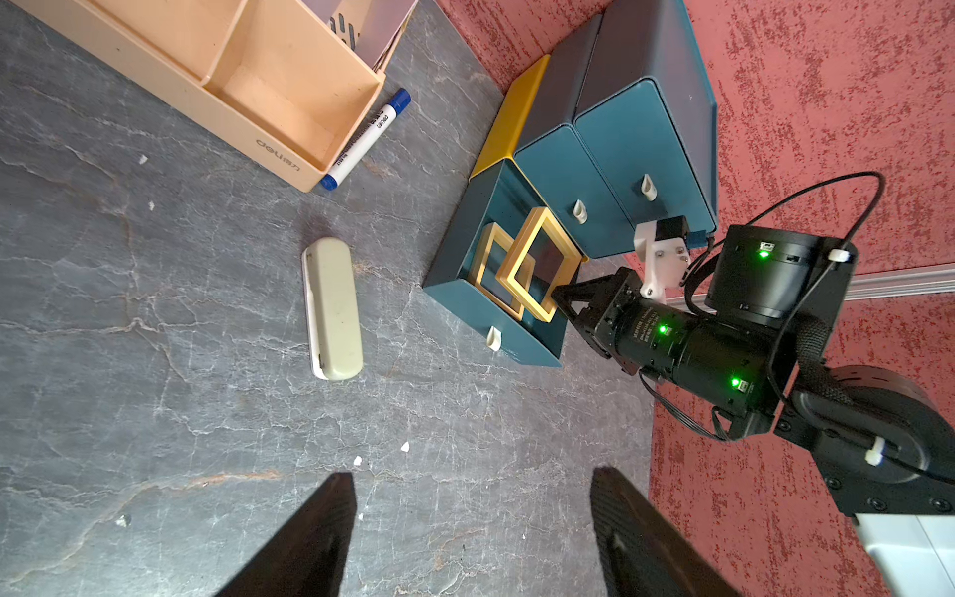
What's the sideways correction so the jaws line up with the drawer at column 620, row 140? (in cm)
13.9 cm right
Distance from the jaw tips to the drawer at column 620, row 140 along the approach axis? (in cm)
28.2 cm
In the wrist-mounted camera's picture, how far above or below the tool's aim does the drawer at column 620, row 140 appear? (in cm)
6.8 cm up
